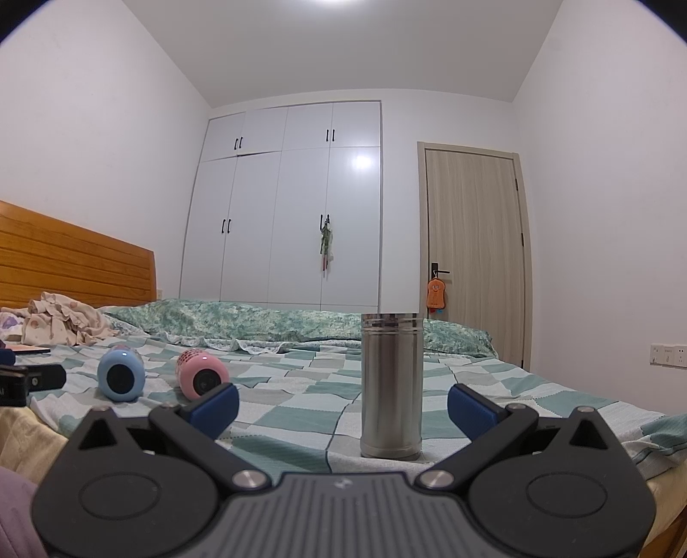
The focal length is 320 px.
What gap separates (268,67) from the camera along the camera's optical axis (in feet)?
7.303

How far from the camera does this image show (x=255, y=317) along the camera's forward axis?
1390 mm

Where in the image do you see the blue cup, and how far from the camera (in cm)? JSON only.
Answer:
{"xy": [120, 374], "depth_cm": 38.6}

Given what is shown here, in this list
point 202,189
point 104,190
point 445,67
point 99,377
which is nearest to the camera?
point 99,377

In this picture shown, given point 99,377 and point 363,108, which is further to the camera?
point 363,108

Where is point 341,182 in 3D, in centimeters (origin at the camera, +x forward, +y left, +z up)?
(249.5, 4.2, 105.3)

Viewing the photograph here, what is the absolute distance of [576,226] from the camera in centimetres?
163.9

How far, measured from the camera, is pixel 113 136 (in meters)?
1.529

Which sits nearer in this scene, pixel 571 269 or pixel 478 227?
pixel 571 269

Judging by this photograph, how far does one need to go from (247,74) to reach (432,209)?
2.146 metres

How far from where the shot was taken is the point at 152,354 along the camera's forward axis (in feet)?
2.947

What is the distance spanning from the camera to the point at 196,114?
247.5cm

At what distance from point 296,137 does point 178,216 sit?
127.9cm

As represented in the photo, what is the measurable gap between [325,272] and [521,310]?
1.601m

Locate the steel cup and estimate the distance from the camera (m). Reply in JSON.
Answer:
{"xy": [391, 384], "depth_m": 0.294}

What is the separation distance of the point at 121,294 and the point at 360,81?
271.2cm

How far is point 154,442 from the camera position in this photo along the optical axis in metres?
0.076

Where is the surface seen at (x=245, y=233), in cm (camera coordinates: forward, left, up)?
(256.6, 85.2, 64.8)

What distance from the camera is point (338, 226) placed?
247.6 cm
